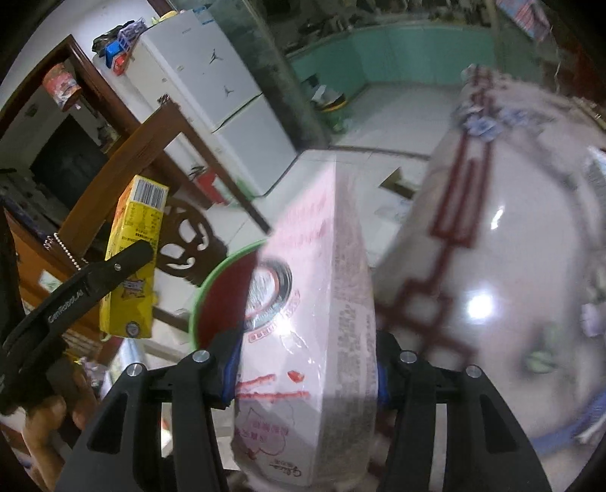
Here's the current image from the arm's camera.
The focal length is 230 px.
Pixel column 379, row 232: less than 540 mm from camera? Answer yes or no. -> No
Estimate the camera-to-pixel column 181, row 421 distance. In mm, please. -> I'd estimate 44 mm.
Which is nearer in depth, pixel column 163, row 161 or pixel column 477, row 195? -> Pretty sure it's pixel column 477, row 195.
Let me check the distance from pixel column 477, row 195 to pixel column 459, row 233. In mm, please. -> It's about 50 mm.
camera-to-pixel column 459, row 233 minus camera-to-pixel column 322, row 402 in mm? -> That's about 95 mm.
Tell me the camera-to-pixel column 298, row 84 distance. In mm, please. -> 1254 mm or so.
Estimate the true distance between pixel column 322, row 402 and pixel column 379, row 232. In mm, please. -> Just about 1076 mm.
